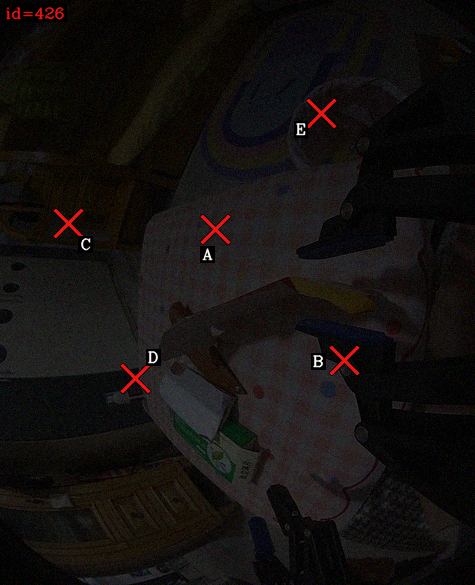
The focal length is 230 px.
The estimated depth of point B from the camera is 0.075 meters.
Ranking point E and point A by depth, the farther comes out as point E.
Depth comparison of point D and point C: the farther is point C.
